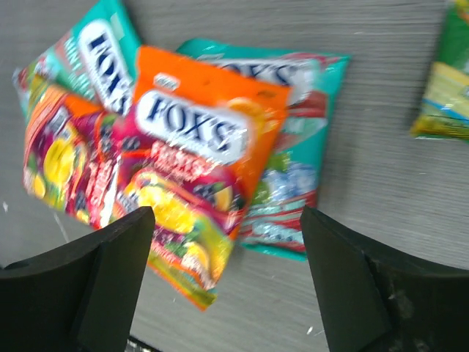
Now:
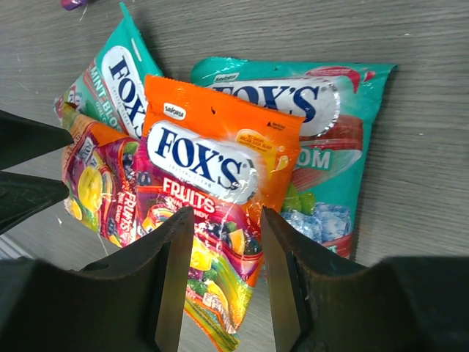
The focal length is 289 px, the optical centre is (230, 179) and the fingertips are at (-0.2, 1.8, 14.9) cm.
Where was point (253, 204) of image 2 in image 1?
[241, 163]
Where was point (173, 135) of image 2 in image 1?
[165, 102]
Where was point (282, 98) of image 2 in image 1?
[262, 74]
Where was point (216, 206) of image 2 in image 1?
[205, 167]
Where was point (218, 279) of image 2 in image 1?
[199, 238]
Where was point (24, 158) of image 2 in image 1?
out of view
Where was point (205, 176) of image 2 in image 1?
[196, 139]
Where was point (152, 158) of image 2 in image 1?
[141, 123]
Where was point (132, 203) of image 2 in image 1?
[105, 177]
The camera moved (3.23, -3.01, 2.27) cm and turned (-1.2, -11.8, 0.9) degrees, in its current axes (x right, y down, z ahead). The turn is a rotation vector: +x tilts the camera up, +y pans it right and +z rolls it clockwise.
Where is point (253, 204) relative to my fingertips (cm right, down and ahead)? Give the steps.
Match in image 1: (241, 163)
Lens distortion: small
Corrected for the turn = (241, 163) rotated by (1.2, 11.8, -0.9) degrees = (302, 156)
Parallax in x = 302 - 253 = 49 px
Pixels from centre = 302 - 230 = 72 px
Depth = (focal length * move right - pixels from centre * move ahead) / parallax = (289 * 3.23 - 72 * 2.27) / 49 = (933.47 - 163.44) / 49 = 770.03 / 49 = 15.7 cm
Right of the camera = (x - centre x) * depth / focal length = (253 - 230) * 15.7 / 289 = 1.2 cm
Down from the camera = (y - centre y) * depth / focal length = (204 - 179) * 15.7 / 289 = 1.4 cm
From the fingertips = (right, down, depth) - fingertips = (1.2, 1.4, 15.7) - (-0.2, 1.8, 14.9) = (1.4, -0.4, 0.8) cm
Between the fingers? maybe
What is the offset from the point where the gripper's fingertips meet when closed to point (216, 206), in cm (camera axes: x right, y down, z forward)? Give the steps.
Match in image 1: (205, 167)
Lens distortion: small
Corrected for the turn = (205, 167) rotated by (1.2, 11.8, -0.9) degrees = (265, 161)
Parallax in x = 265 - 216 = 49 px
Pixels from centre = 265 - 230 = 35 px
Depth = (focal length * move right - pixels from centre * move ahead) / parallax = (289 * 3.23 - 35 * 2.27) / 49 = (933.47 - 79.45) / 49 = 854.02 / 49 = 17.4 cm
Right of the camera = (x - centre x) * depth / focal length = (216 - 230) * 17.4 / 289 = -0.8 cm
Down from the camera = (y - centre y) * depth / focal length = (206 - 179) * 17.4 / 289 = 1.6 cm
From the fingertips = (right, down, depth) - fingertips = (-0.8, 1.6, 17.4) - (-0.2, 1.8, 14.9) = (-0.6, -0.2, 2.5) cm
Between the fingers? no
